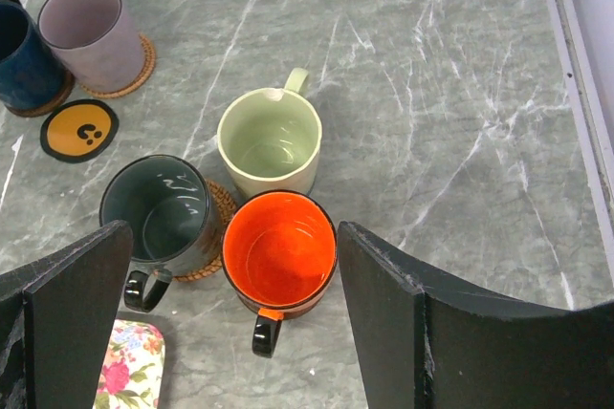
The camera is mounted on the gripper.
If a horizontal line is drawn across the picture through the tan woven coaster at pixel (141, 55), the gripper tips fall below it.
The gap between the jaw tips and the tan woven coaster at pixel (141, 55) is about 377mm.
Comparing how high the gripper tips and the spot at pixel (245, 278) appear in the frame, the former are higher.
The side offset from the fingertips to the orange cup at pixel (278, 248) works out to 32mm to the right.
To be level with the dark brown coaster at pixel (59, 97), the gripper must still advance 303mm.
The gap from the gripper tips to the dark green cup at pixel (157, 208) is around 257mm.
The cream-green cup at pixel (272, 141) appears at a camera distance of 417mm.
